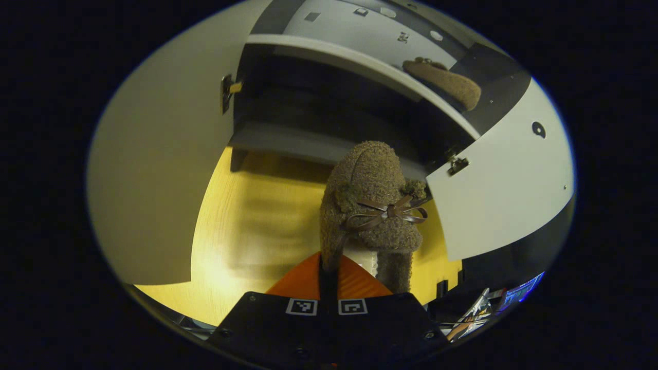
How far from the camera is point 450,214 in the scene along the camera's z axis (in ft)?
1.118

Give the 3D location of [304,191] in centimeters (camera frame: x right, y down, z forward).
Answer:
(-5.9, 1.0, 37.7)

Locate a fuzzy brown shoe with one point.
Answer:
(372,205)

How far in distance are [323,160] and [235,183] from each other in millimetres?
201

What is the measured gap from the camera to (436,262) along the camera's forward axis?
46.8 centimetres

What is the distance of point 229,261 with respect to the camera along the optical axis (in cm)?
23.9

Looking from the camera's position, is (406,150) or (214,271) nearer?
(214,271)

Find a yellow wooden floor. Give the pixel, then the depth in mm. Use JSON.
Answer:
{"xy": [241, 231], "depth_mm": 276}

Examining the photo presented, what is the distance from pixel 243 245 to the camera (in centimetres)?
26.6

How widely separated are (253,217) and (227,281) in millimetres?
163

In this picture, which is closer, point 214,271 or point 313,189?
point 214,271

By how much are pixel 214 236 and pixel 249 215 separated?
8.9 cm

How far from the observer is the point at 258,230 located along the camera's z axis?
0.957ft

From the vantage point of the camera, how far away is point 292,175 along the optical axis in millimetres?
385

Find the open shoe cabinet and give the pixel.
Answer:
(329, 108)

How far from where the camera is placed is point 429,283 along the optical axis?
41.2cm

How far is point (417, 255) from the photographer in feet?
1.470

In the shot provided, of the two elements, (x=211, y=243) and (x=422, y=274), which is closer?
(x=211, y=243)

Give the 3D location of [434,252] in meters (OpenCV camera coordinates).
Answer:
(0.391, 0.276, 0.480)

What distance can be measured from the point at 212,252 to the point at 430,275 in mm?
656
